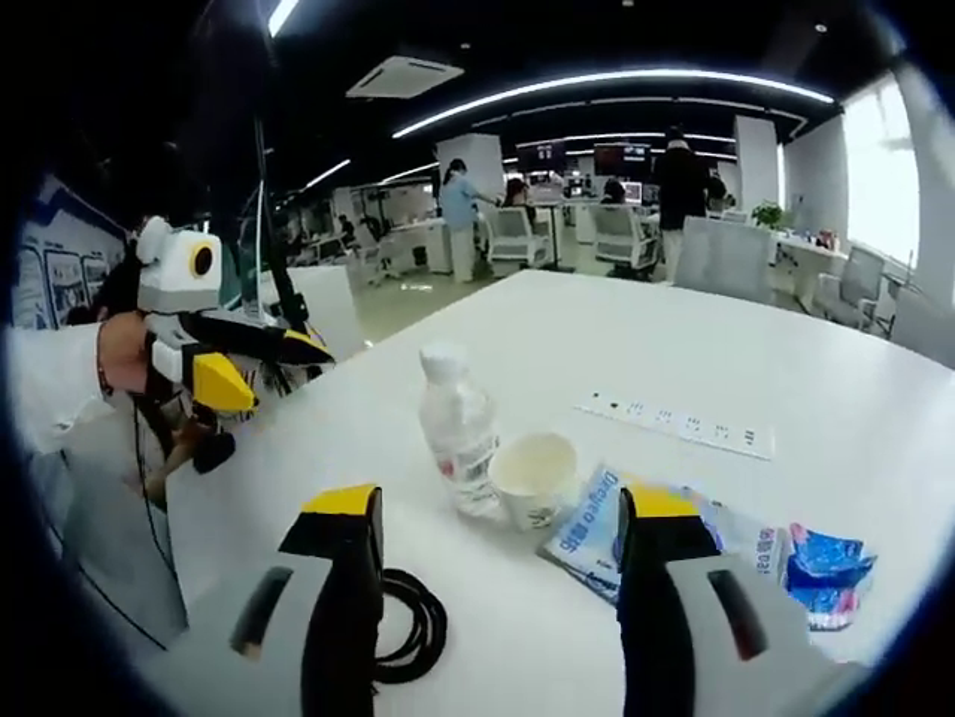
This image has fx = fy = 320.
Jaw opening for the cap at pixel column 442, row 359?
3.1 centimeters
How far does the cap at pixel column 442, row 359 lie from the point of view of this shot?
20.9 centimeters
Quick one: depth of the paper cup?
23.3 centimeters
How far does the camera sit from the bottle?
22.3 centimeters
